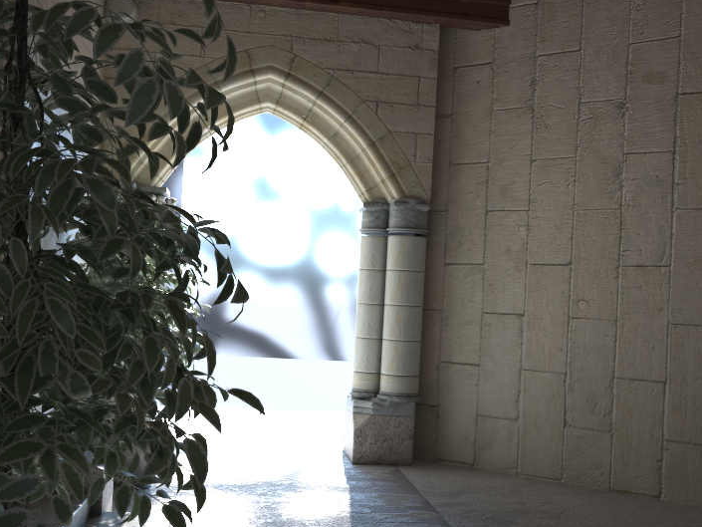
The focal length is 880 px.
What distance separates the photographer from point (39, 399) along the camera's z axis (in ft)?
4.26

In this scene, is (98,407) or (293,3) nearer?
(98,407)

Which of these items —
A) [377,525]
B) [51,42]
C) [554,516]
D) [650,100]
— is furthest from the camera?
[650,100]

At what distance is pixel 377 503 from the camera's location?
4.55 meters

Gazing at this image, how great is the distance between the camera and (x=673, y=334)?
5.03m

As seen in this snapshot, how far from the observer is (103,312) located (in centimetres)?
144

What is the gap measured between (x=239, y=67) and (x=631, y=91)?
2.46 m

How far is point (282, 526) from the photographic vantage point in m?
3.98

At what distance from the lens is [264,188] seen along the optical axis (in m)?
7.63

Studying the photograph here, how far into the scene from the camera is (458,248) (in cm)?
597

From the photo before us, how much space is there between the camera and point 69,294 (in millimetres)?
1202

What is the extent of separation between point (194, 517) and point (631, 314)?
279 cm

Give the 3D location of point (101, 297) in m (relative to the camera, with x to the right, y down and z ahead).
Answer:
(-0.38, 0.05, 1.38)

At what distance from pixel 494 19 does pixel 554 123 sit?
828mm

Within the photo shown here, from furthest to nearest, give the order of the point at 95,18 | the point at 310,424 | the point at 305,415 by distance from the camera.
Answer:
the point at 305,415, the point at 310,424, the point at 95,18

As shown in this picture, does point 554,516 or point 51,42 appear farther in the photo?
point 554,516

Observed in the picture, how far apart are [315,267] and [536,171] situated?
257 centimetres

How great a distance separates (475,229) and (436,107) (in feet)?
3.05

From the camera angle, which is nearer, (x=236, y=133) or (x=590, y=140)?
(x=590, y=140)

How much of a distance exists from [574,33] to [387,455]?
2.96 m

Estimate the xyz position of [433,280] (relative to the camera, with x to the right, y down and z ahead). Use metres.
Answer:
(0.57, 0.12, 6.07)

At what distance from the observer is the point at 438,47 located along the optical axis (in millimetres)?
5945

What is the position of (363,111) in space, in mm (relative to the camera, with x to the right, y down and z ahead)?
(88, -1000, 5864)
